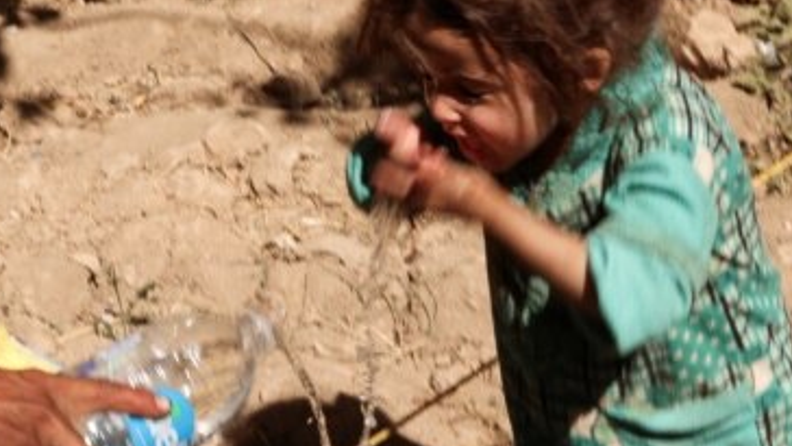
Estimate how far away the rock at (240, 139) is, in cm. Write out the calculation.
Opposite edges: (201, 142), (271, 142)
True span ≈ 18.3 cm
Apparent span = 271 − 201 = 70 px
Focal length ≈ 1310 px
Depth = focal length × true span / apparent span = 1310 × 18.3 / 70 = 342.5 cm
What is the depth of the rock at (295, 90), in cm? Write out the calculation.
Opposite edges: (266, 82), (321, 104)
True span ≈ 16.9 cm
Apparent span = √((321 − 266)² + (104 − 82)²) = 59 px
Depth = focal length × true span / apparent span = 1310 × 16.9 / 59 = 375.2 cm
